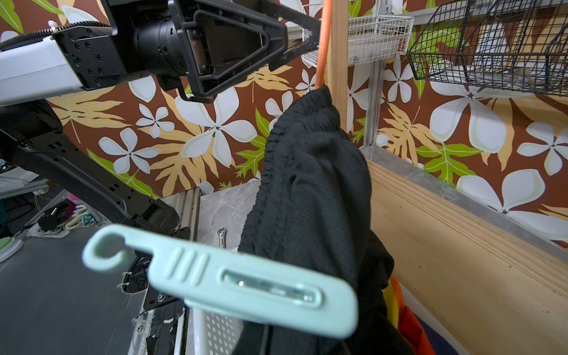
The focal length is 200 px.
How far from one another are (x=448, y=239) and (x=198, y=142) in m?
0.72

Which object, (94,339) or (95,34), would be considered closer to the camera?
(95,34)

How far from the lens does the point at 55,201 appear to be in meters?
0.63

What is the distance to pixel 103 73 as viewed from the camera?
232mm

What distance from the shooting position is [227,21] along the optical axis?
0.455 ft

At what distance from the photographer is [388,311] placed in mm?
142

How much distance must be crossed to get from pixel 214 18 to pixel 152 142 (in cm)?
59.7

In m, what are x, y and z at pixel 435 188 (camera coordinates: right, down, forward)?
(0.431, 0.030, 0.560)

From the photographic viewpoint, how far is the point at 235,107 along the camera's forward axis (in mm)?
650

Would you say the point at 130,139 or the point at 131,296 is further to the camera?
the point at 130,139

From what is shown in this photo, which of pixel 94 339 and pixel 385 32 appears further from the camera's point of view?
pixel 385 32

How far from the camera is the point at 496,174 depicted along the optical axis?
47.8 cm

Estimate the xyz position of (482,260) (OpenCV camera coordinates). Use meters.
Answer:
(0.379, 0.147, 0.377)

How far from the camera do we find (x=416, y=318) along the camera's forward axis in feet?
0.23

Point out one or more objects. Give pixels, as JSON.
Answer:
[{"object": "mint clothespin", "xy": [233, 282]}]

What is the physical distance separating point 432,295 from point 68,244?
906 mm

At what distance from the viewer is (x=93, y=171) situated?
0.36m

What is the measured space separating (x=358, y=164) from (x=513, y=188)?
599 mm
